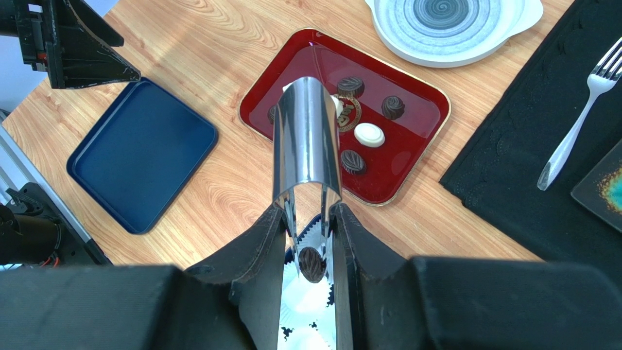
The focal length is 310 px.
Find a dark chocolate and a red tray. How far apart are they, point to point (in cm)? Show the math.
Dark chocolate: pixel (394, 106), depth: about 38.6 cm
Red tray: pixel (314, 56), depth: about 44.1 cm
Offset across the image: about 12.7 cm
Depth offset = 44.1 - 38.6 = 5.5 cm
Total distance = sqrt(offset across the image^2 + depth offset^2) = sqrt(12.7^2 + 5.5^2) = 13.8 cm
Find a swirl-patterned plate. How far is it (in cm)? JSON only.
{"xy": [441, 33], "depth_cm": 40.6}
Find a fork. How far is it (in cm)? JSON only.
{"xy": [605, 74], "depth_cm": 35.2}
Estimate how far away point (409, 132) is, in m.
0.388
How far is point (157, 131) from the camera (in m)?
0.465
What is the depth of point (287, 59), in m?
0.446
